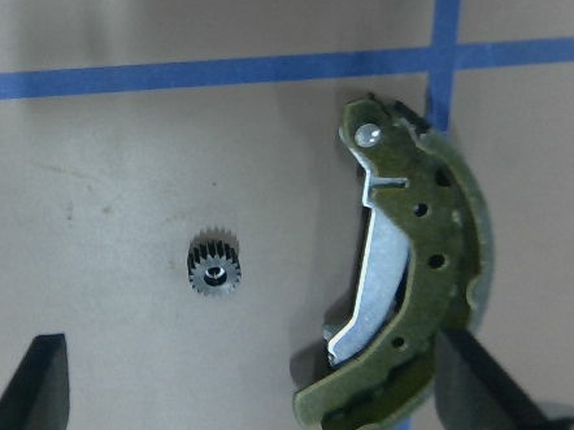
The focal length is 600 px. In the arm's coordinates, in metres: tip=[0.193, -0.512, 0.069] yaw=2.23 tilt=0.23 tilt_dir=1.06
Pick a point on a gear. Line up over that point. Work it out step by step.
Gear: pixel (213, 259)
Spot straight below the gripper: (211, 200)
Gap right in the image ≈ -0.002 m
Gap up in the image ≈ -0.022 m
Image right, in the arm's axes = (cos(yaw), sin(yaw)) = (cos(2.23), sin(2.23)) = (-0.612, 0.790)
Image up, in the arm's axes = (-sin(yaw), cos(yaw)) = (-0.790, -0.612)
Move = gap right × image right + gap up × image up = -0.002 × (-0.612, 0.790) + (-0.022) × (-0.790, -0.612) = (0.019, 0.012) m
New position = tip + move = (0.193, -0.512) + (0.019, 0.012) = (0.212, -0.500) m
Distance to move = √(0.019² + 0.012²) = 0.022 m
Lined up before moving (within 0.02 m)? 0.022 ≥ 0.02, so no
